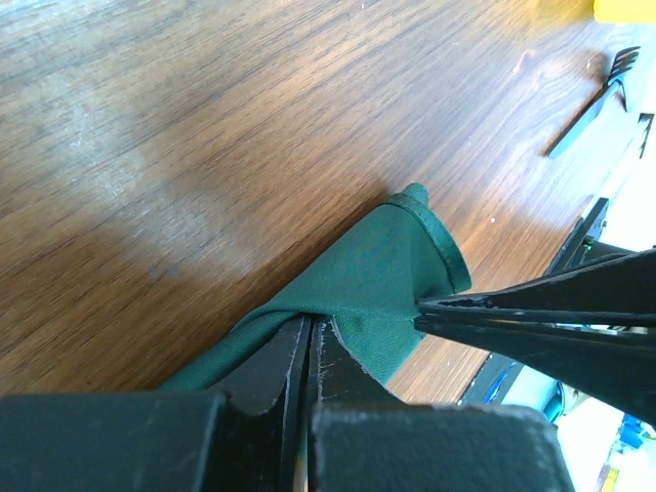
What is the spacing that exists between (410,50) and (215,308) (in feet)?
0.394

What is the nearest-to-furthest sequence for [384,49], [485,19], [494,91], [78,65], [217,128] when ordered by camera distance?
[78,65], [217,128], [384,49], [485,19], [494,91]

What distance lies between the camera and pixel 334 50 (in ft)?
0.417

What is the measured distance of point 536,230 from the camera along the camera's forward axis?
359mm

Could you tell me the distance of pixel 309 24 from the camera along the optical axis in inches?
4.61

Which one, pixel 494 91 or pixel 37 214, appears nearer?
pixel 37 214

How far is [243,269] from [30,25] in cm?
7.8

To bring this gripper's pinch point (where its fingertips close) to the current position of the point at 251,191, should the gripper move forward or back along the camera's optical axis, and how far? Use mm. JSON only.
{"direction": "back", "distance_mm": 27}

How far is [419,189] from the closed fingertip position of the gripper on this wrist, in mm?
72

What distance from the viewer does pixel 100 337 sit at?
102 mm

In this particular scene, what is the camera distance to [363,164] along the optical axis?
0.155 metres

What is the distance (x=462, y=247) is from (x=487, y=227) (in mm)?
32

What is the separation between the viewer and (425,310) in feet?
0.471

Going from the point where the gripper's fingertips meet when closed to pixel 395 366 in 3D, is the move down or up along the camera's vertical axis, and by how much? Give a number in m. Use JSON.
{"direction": "down", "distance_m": 0.028}

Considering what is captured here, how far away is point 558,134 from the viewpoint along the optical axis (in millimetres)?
316

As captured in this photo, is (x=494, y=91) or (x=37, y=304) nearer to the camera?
(x=37, y=304)

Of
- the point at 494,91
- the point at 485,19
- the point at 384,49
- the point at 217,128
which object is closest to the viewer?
the point at 217,128

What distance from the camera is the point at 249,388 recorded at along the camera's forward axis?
7.5 cm

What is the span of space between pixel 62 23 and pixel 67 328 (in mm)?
67

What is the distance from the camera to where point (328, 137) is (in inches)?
5.40

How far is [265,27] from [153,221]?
6.0 centimetres

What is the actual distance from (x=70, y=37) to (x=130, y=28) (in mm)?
12

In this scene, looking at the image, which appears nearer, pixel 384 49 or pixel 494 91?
pixel 384 49

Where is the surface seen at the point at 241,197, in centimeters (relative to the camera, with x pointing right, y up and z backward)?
(-2.8, 1.6, -11.9)

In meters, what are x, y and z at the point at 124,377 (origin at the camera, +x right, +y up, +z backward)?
(-0.059, -0.036, -0.110)

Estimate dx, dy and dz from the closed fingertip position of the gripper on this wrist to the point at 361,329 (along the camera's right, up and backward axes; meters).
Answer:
(0.018, -0.007, -0.007)

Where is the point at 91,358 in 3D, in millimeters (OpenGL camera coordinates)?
(-63, -28, -102)
